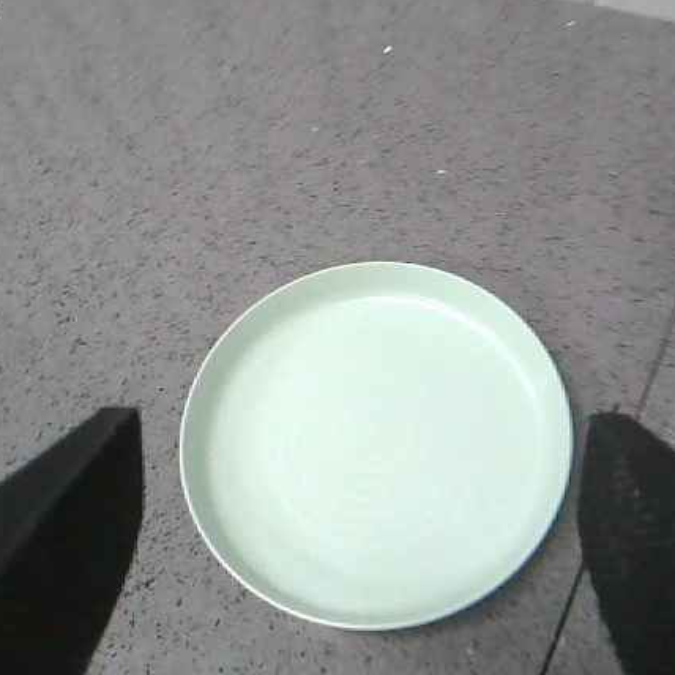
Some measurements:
Question: Depth reading at the mint-green plate, in centimeters?
Answer: 39.1 centimeters.

Question: Could you tell me the width of the mint-green plate, in centimeters?
Answer: 18.5 centimeters.

